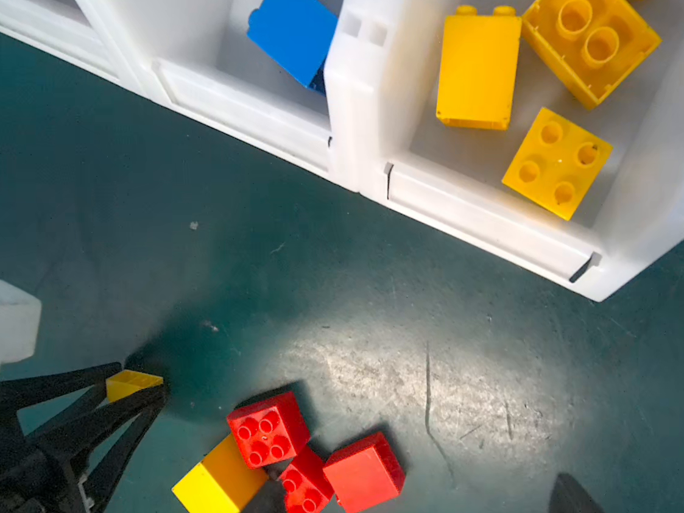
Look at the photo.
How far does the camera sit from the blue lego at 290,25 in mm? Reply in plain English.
The blue lego at 290,25 lies at roughly 186 millimeters from the camera.
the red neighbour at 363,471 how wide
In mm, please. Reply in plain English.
To fit around the red neighbour at 363,471, the fingers should spread 42 millimeters.
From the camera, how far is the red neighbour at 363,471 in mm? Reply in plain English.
The scene depth at the red neighbour at 363,471 is 242 millimeters.
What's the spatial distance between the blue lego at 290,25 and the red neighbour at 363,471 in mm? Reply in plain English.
The distance of the blue lego at 290,25 from the red neighbour at 363,471 is about 222 millimeters.
